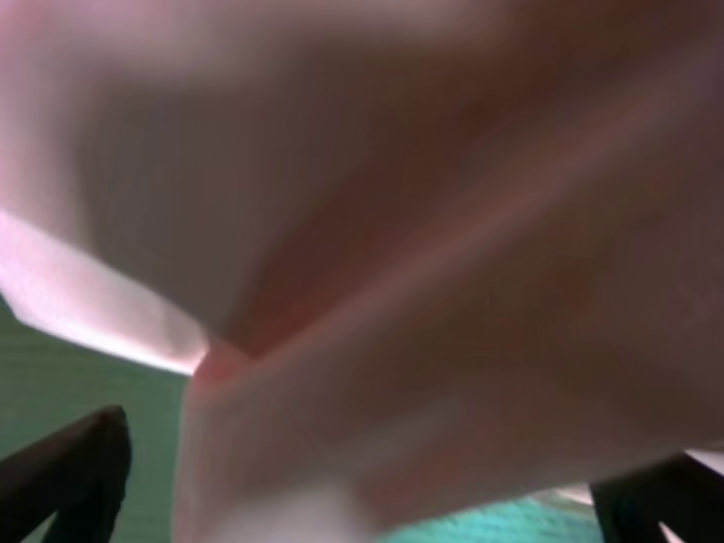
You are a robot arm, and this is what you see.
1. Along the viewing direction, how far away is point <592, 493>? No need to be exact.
It's roughly 9 cm from the lens.
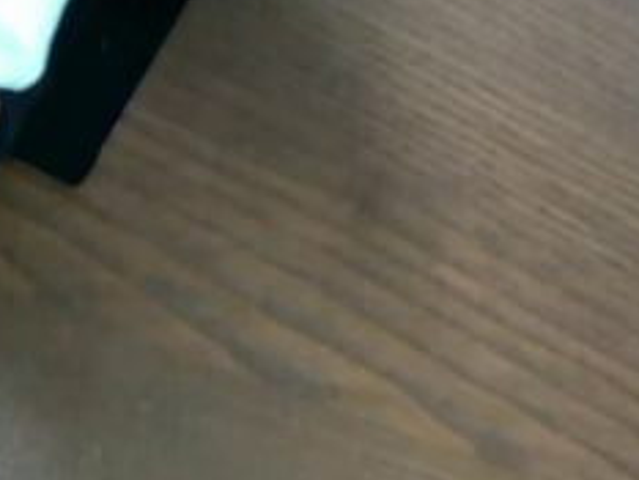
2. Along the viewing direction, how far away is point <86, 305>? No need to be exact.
It's roughly 28 cm from the lens.
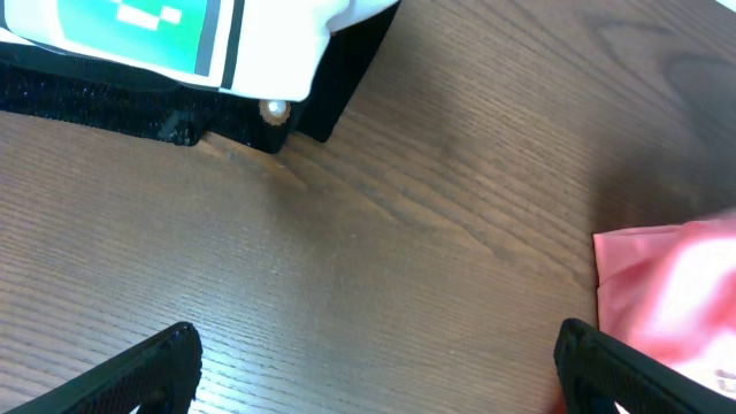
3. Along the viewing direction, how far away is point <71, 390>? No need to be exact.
It's roughly 6 cm from the lens.
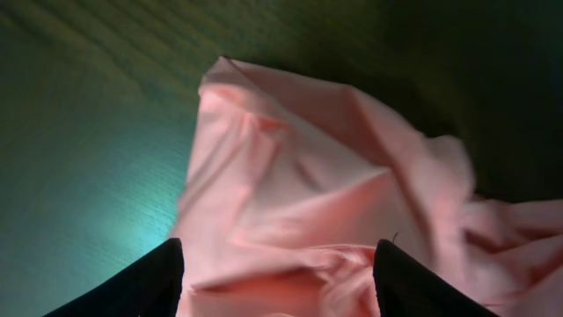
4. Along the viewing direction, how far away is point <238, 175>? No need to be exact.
It's roughly 17 cm from the lens.
